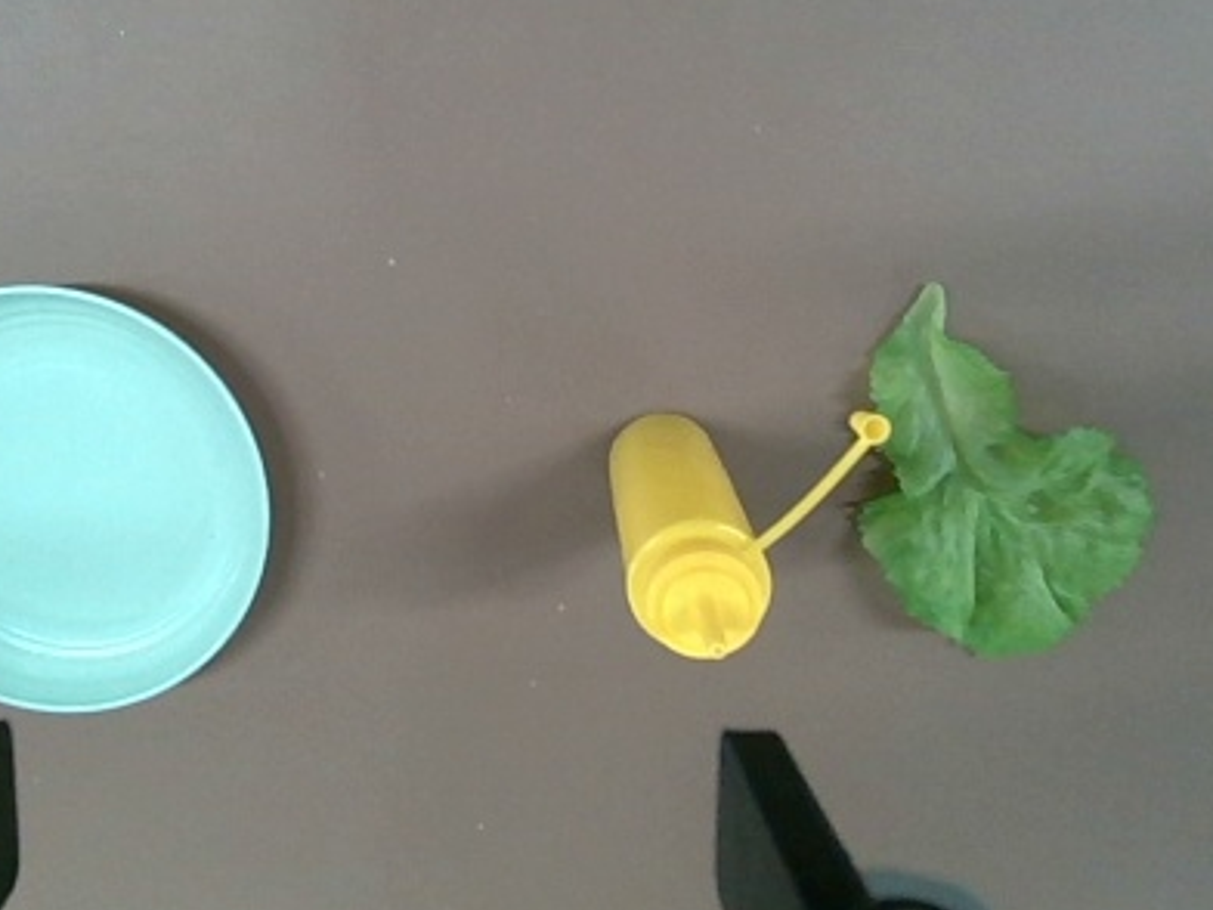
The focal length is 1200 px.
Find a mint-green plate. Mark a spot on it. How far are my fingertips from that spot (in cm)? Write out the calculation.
Where the fingertips would meet: pixel (377, 757), depth ≈ 16.4 cm
Mint-green plate: pixel (47, 472), depth ≈ 54.3 cm
Ahead = object depth - fingertip depth = 54.3 - 16.4 = 37.9 cm
Right of the fingertips ≈ -17.5 cm
Down from the fingertips ≈ 0.9 cm
Total distance = sqrt(ahead^2 + right^2 + down^2) = sqrt(37.9^2 + (-17.5)^2 + 0.9^2) = 41.8 cm
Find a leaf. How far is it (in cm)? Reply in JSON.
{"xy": [1010, 530], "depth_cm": 52.0}
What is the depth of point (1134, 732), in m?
0.545
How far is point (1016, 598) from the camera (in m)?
0.522
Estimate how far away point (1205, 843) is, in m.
0.554
